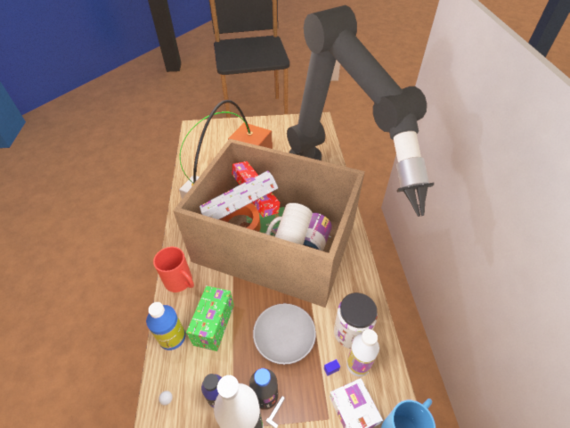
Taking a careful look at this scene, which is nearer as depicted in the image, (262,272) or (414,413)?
(414,413)

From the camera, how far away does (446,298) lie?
1.369 m

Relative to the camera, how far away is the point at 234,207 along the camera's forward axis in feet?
3.060

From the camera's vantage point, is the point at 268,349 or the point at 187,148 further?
the point at 187,148

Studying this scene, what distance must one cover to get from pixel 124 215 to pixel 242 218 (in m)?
1.153

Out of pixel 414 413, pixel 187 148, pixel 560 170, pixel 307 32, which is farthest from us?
pixel 187 148

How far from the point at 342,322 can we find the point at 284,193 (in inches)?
18.00

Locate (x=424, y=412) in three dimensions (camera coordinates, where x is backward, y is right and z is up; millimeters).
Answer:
(-711, 268, -382)

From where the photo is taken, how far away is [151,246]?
1.891 meters

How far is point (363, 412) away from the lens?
76.5 centimetres

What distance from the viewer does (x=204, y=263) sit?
3.383ft

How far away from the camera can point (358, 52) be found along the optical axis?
0.896 m

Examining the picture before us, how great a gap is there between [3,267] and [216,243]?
1515 mm

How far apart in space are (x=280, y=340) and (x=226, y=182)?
481mm

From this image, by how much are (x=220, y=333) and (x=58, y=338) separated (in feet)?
3.594

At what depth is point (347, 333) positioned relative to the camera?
2.716 feet

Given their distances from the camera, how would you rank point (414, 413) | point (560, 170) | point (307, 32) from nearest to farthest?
point (414, 413) → point (560, 170) → point (307, 32)

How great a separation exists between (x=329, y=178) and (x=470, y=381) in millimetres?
856

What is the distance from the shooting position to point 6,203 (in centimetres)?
209.6

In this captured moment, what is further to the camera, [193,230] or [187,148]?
[187,148]

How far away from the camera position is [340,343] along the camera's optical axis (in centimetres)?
88.8

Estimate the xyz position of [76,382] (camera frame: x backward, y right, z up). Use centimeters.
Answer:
(-145.5, -82.3, -66.5)

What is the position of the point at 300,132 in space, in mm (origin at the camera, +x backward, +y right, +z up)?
(-1200, 51, 265)
